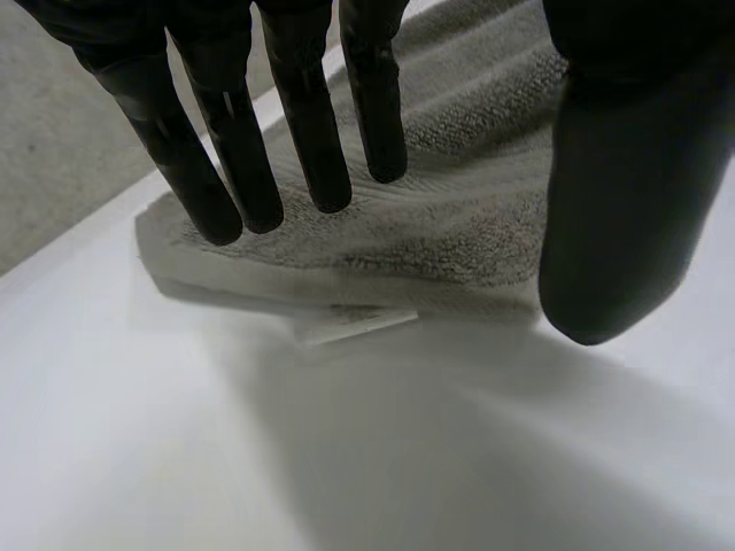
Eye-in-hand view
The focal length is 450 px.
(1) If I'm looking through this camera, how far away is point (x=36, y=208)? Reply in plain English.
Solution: The range from the camera to point (x=36, y=208) is 56.0 centimeters.
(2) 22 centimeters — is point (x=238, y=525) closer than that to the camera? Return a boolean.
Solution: True
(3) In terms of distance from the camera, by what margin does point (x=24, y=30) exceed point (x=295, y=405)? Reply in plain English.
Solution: Relative to the camera, point (x=24, y=30) is deeper than point (x=295, y=405) by 35.6 centimeters.
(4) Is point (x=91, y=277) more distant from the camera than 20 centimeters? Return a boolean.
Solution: True
